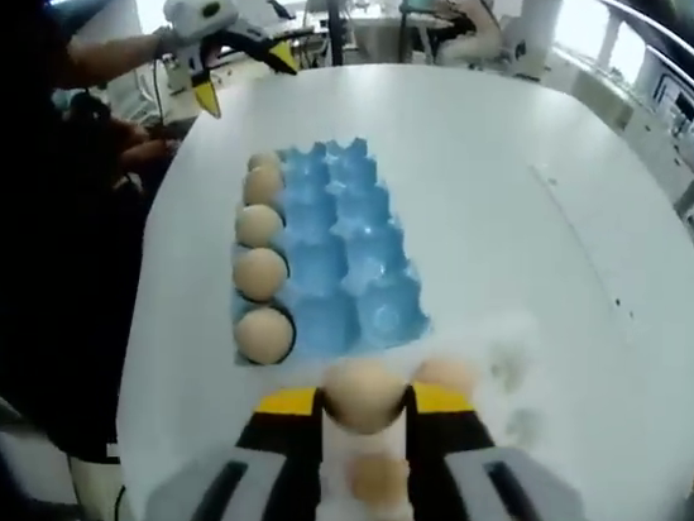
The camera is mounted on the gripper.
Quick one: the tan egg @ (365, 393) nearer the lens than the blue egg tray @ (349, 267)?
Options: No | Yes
Yes
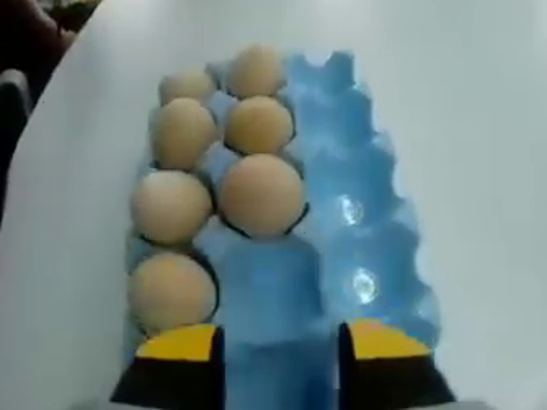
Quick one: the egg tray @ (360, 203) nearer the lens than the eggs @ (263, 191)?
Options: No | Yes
No
